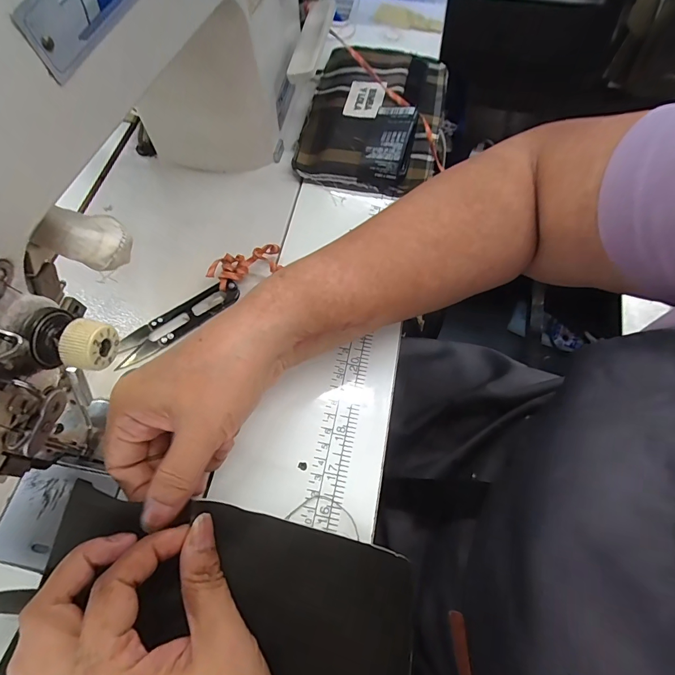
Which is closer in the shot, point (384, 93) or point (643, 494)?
point (643, 494)

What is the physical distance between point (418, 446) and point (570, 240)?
0.907 ft

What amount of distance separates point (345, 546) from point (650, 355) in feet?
0.639

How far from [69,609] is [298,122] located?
39.9 centimetres

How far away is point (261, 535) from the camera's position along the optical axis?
219mm

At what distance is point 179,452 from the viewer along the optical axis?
0.197 m

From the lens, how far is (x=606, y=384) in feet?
0.710

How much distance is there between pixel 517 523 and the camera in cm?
24.8

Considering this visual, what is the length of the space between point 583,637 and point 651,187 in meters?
0.215

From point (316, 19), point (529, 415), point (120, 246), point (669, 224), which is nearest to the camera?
point (120, 246)

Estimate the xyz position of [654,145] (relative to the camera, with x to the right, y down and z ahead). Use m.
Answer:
(0.162, -0.098, 0.199)

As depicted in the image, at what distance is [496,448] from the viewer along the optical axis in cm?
37.7

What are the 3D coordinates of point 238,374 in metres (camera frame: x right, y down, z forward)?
(-0.050, 0.019, 0.199)

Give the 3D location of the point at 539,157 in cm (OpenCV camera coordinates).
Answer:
(12.8, -11.4, 24.7)

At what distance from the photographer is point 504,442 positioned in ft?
1.229

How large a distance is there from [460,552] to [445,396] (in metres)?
0.152

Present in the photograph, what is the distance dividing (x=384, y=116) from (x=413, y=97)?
0.063m

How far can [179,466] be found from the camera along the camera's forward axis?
7.77 inches

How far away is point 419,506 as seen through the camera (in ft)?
1.341

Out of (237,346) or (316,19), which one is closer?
(237,346)

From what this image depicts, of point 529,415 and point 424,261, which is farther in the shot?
point 529,415

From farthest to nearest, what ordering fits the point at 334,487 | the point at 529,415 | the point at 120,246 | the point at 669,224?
the point at 529,415 → the point at 334,487 → the point at 669,224 → the point at 120,246

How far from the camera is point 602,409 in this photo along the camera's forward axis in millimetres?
210
